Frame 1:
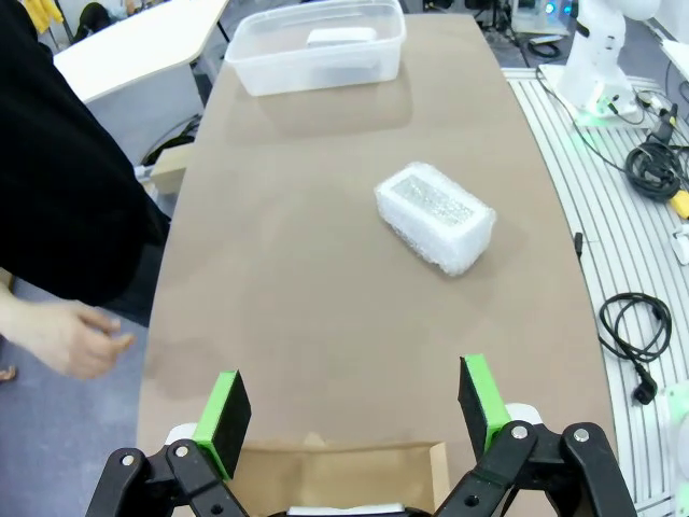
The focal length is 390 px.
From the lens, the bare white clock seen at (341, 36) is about 65.8 cm away.
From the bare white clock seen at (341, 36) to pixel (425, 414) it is 65.7 cm.
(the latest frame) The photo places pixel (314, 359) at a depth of 45.6 cm.
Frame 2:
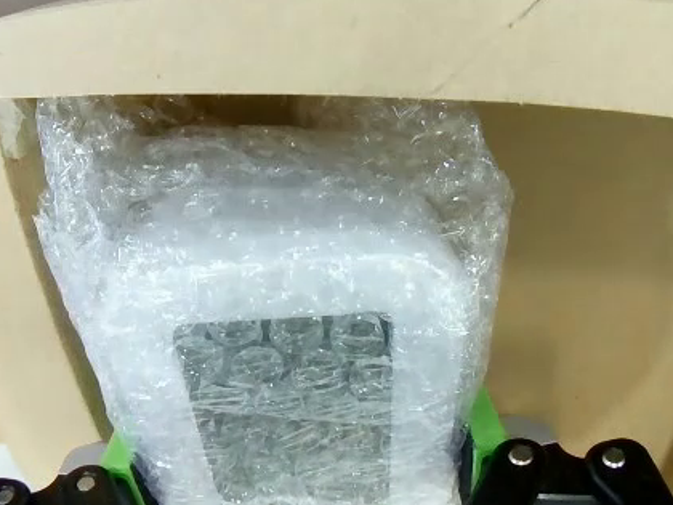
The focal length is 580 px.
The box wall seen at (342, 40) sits 7.1 cm from the camera.
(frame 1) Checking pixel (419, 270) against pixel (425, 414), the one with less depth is pixel (425, 414).
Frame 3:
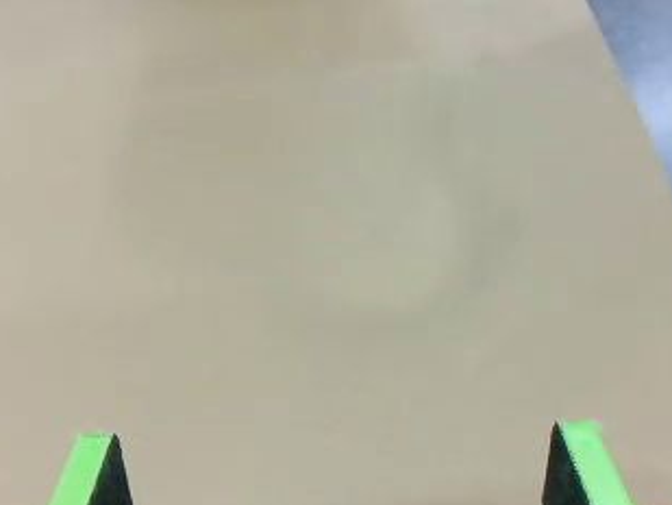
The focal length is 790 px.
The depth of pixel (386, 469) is 44.0 cm.
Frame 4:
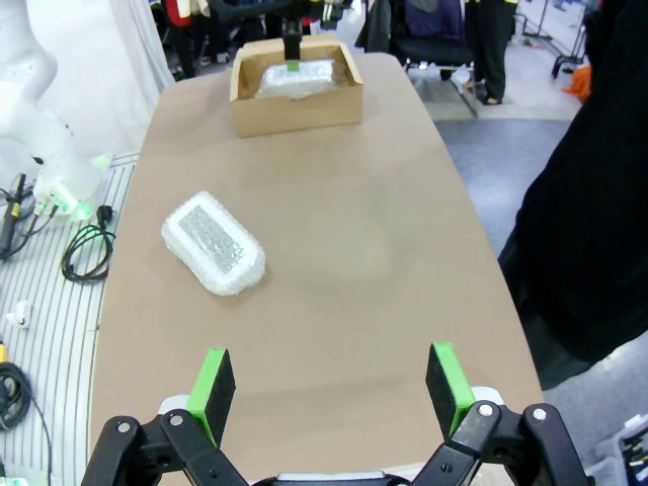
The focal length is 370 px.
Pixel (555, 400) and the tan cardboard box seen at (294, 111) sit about 139.6 cm from each other.
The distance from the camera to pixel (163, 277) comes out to 51.7 cm.
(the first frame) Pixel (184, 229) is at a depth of 57.7 cm.
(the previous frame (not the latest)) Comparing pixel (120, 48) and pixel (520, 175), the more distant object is pixel (120, 48).
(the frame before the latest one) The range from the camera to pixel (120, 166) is 56.2 cm.
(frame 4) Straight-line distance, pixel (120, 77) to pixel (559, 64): 314.2 cm.
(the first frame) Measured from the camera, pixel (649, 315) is 53.9 cm away.
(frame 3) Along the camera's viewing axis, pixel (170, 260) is 51.9 cm out.
